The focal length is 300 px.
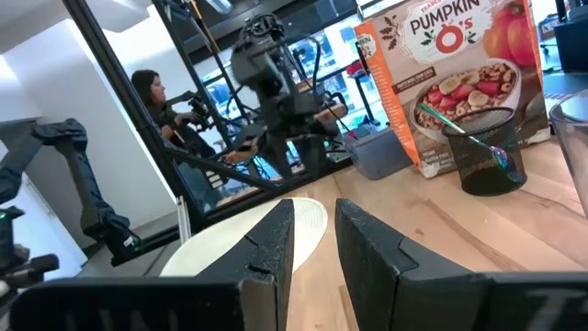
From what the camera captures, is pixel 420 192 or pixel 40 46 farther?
pixel 40 46

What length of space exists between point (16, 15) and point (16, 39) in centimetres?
27.2

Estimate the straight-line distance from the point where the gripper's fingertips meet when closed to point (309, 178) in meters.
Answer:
0.663

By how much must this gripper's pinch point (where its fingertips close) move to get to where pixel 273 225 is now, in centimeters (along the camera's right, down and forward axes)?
(-1.7, -0.2, -2.7)

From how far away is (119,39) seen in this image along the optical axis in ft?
12.102

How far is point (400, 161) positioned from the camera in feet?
1.987

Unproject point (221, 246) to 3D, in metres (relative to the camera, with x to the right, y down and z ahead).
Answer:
(-0.156, 0.172, 0.631)

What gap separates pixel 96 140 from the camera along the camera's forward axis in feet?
12.465

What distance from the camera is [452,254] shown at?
0.342m

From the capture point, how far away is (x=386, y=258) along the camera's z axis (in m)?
0.067

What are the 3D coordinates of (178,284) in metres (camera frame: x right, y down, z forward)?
(-0.014, 0.014, 0.035)

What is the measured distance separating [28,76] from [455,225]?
489.9 cm

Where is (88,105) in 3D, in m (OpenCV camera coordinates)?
(-2.593, -0.757, 3.703)

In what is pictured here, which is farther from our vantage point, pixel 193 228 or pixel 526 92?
pixel 193 228

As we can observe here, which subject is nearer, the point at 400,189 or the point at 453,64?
the point at 453,64

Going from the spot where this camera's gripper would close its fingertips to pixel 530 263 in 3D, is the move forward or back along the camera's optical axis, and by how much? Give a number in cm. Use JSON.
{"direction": "forward", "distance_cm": 18.0}

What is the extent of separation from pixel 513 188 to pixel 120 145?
168.74 inches

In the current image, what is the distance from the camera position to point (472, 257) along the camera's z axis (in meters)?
0.324

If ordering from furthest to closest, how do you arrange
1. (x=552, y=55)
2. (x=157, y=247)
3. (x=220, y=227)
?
(x=552, y=55) → (x=157, y=247) → (x=220, y=227)

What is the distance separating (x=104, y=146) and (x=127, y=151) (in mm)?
291

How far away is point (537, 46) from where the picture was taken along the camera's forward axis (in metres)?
0.429

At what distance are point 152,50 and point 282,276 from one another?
432.5 centimetres

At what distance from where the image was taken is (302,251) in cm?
48.4

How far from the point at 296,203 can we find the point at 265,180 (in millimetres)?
138

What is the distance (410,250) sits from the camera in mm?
69

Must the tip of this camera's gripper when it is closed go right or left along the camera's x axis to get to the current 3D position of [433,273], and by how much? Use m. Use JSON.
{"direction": "right", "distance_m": 0.017}

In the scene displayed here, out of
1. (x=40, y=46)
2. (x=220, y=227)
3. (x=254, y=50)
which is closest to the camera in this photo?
(x=254, y=50)
